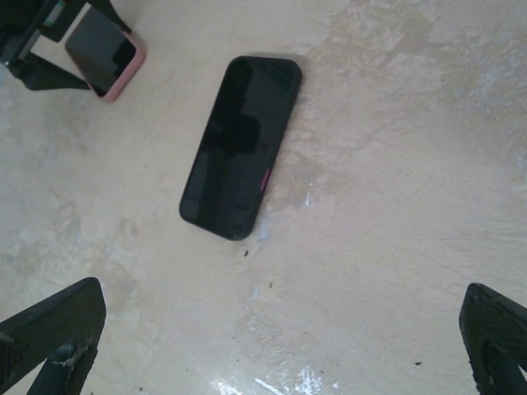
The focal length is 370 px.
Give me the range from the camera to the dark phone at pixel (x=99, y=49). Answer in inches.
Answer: Around 17.1 in
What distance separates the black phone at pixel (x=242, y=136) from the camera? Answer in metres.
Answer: Around 0.301 m
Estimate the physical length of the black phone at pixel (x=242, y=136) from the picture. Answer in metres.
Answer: Around 0.150 m
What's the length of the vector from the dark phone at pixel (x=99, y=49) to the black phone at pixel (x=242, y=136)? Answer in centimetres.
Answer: Around 25.5 cm
